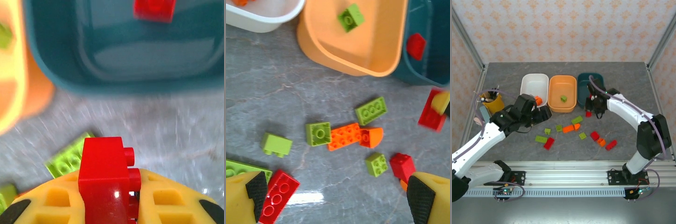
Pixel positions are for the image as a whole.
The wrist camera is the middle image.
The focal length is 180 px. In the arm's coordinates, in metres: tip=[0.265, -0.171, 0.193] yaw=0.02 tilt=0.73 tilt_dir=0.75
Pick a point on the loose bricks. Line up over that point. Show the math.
Loose bricks: at (344, 136)
Spot straight below the gripper: (269, 143)
Offset right in the image ≈ 0.124 m
Offset up in the image ≈ -0.004 m
Image right, in the arm's axes = (cos(yaw), sin(yaw)) = (cos(0.02), sin(0.02)) = (1.000, 0.020)
Image up, in the arm's axes = (-sin(yaw), cos(yaw)) = (-0.020, 1.000)
Move = offset right * image right + offset up * image up = 0.124 * (1.000, 0.020) + (-0.004) * (-0.020, 1.000) = (0.124, -0.002) m
Goal = tip + move = (0.265, -0.171) + (0.124, -0.002) = (0.389, -0.173) m
Distance to move = sqrt(0.124^2 + (-0.002)^2) = 0.124 m
Lined up before moving (within 0.02 m)? 0.124 >= 0.02, so no
